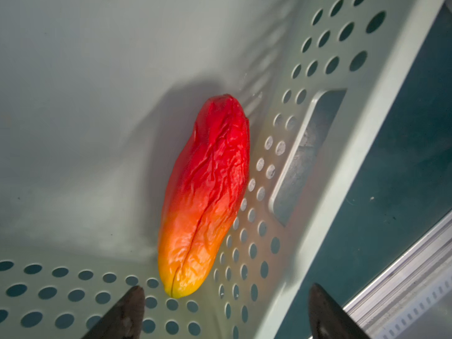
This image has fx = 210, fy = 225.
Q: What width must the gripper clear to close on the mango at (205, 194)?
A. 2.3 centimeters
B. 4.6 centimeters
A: B. 4.6 centimeters
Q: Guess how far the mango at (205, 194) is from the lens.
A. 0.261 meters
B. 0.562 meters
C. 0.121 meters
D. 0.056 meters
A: C. 0.121 meters
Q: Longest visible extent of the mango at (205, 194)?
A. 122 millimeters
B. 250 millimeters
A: A. 122 millimeters
